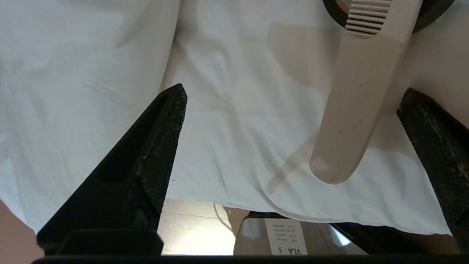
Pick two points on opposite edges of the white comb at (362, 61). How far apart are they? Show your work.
True size ≈ 2.4 cm
Edges: (338, 54), (395, 72)
Size in pixels = sqrt((395 - 338)^2 + (72 - 54)^2) = 60 px
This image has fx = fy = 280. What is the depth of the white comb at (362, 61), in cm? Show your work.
Depth = focal length * true size / size in pixels = 280 * 2.4 / 60 = 11.2 cm
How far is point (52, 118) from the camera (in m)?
0.231
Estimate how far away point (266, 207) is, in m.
0.220
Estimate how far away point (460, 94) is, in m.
0.114
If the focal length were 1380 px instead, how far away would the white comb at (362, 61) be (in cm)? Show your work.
Depth = focal length * true size / size in pixels = 1380 * 2.4 / 60 = 55.2 cm
